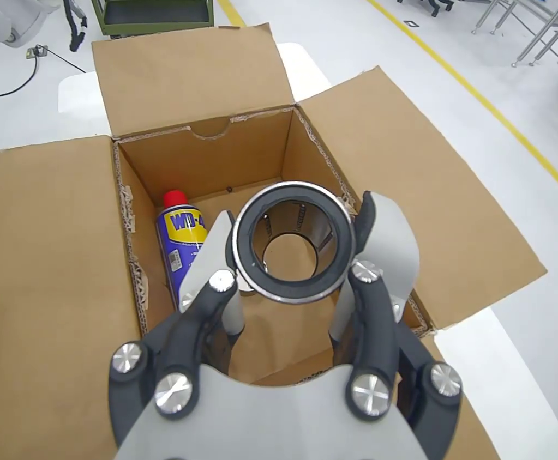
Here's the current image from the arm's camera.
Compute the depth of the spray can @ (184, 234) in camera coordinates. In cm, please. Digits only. 33.6
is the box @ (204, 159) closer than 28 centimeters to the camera No
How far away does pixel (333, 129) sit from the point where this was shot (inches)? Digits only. 12.2
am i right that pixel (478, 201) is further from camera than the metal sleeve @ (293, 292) Yes
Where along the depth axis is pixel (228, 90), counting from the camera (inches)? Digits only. 12.4
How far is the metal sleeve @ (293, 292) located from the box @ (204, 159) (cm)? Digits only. 30.3
